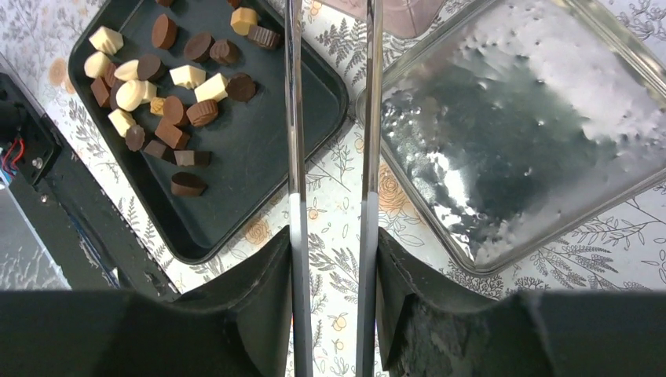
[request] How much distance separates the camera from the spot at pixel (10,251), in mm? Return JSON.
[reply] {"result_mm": 475}
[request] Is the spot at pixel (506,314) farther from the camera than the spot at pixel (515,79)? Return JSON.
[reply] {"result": false}
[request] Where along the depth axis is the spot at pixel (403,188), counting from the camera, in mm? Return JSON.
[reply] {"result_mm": 287}
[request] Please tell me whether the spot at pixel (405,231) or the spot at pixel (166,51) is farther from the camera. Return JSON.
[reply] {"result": "spot at pixel (166,51)"}
